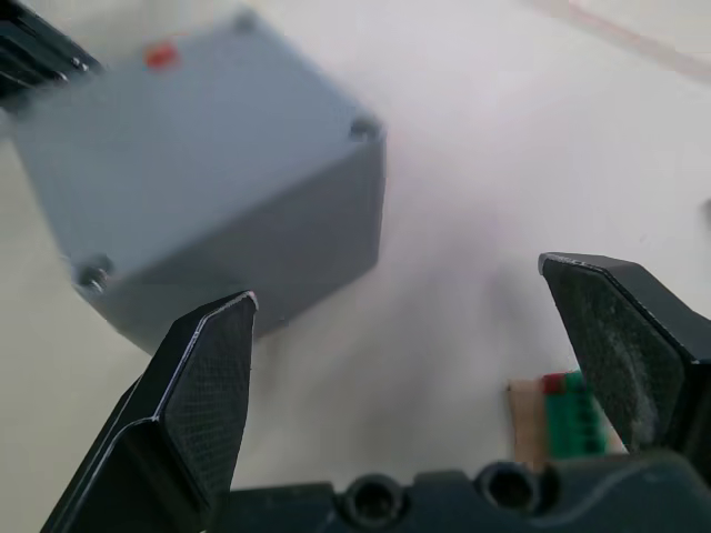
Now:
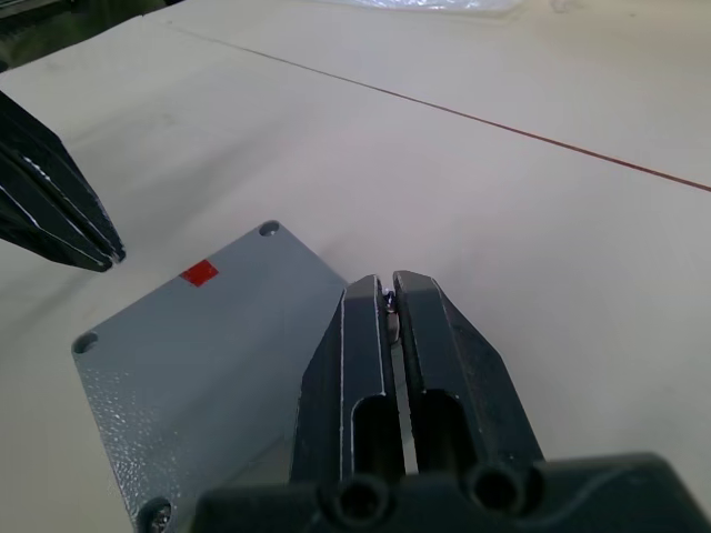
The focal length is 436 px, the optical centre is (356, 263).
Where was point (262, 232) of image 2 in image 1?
[240, 25]
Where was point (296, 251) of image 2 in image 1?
[278, 44]
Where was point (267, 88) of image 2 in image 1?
out of view
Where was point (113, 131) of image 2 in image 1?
out of view
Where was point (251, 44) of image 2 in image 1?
out of view
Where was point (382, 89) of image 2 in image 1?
out of view
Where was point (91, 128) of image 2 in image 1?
out of view
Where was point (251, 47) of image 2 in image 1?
out of view
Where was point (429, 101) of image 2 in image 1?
out of view
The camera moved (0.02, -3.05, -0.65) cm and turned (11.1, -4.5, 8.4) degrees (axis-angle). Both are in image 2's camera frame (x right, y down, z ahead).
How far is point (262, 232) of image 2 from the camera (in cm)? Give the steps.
Same point in image 1: (240, 25)
Lens distortion: small
Corrected for the turn = (240, 25) rotated by (-11.1, 4.5, -8.4) degrees = (259, 143)
Shift in y = 143 - 232 = -89 px
Pixels from centre = 143 - 263 = -120 px
Depth = (focal length × move down - pixels from centre × move ahead) / shift = (436 × (-3.05) - (-120) × (-0.65)) / (-89) = (-1329.8 - 78) / (-89) = -1407.8 / (-89) = 15.8 cm
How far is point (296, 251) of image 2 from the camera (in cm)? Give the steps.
Same point in image 1: (278, 44)
Lens distortion: small
Corrected for the turn = (278, 44) rotated by (-11.1, 4.5, -8.4) degrees = (294, 153)
Shift in y = 153 - 251 = -98 px
Pixels from centre = 153 - 263 = -110 px
Depth = (focal length × move down - pixels from centre × move ahead) / shift = (436 × (-3.05) - (-110) × (-0.65)) / (-98) = (-1329.8 - 71.5) / (-98) = -1401.3 / (-98) = 14.3 cm
